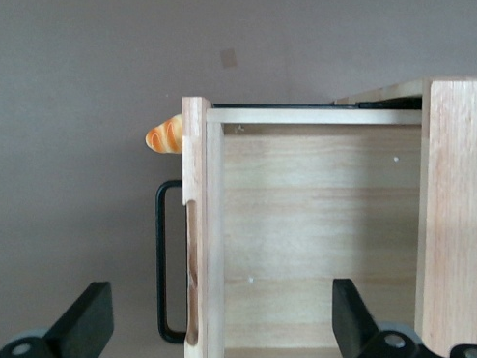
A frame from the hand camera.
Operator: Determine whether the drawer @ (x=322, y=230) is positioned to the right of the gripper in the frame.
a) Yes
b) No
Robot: a
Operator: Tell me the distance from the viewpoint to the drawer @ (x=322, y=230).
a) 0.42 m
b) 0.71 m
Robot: a
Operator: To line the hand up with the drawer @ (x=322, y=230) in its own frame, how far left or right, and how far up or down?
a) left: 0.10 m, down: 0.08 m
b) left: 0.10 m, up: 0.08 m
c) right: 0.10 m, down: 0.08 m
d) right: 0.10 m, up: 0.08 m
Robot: c
